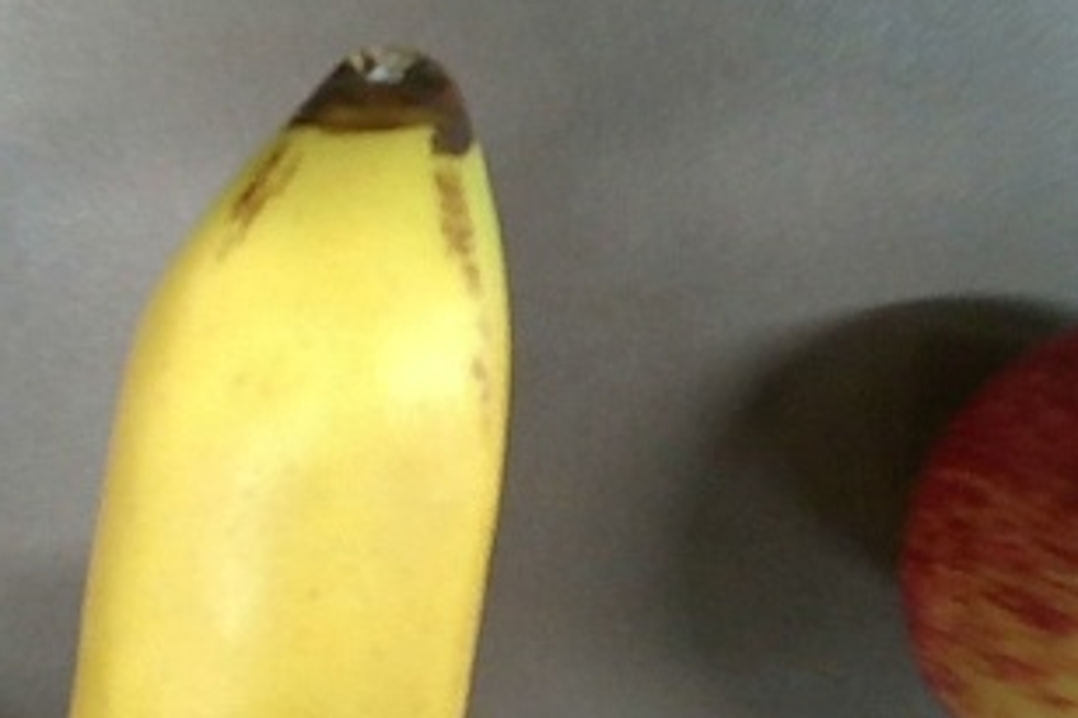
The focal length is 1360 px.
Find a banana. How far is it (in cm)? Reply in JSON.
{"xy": [306, 460], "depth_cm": 11.0}
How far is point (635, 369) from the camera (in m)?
0.20
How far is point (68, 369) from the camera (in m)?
0.20
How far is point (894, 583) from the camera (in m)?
0.21
